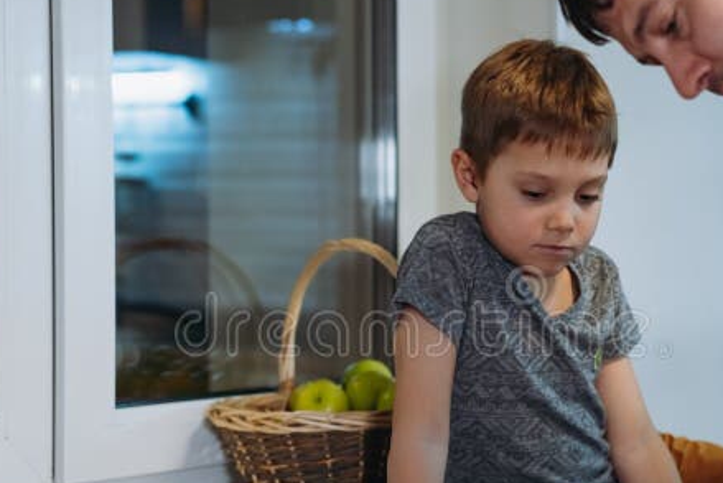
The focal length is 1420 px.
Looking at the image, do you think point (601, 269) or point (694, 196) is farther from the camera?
point (694, 196)

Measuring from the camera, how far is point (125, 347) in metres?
1.74

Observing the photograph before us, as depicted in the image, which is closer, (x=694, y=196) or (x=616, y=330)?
(x=616, y=330)

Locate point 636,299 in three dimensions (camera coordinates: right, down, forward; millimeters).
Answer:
(425, 89, 2181)

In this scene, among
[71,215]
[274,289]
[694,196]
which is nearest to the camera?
[71,215]

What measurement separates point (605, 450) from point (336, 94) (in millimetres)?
656

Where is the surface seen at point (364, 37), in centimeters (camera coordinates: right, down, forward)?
(1, -29, 206)

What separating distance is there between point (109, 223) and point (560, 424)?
1.88ft

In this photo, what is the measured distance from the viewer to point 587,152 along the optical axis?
63.9 inches

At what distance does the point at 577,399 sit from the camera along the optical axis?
5.52ft

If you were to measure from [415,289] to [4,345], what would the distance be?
46 cm

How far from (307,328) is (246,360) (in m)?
0.15

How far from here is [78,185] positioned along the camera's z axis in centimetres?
162

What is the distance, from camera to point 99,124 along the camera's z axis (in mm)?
1636

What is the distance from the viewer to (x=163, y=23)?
70.3 inches

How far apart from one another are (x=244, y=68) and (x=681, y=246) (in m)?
0.80

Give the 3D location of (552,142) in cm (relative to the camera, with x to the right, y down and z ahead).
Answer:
(22, -11, 161)

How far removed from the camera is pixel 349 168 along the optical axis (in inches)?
81.0

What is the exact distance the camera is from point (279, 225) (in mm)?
1951

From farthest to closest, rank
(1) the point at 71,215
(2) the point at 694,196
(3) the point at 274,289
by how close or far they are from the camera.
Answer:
(2) the point at 694,196 > (3) the point at 274,289 > (1) the point at 71,215

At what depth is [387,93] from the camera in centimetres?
206

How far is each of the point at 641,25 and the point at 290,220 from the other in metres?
0.84

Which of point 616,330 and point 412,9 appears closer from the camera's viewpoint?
point 616,330
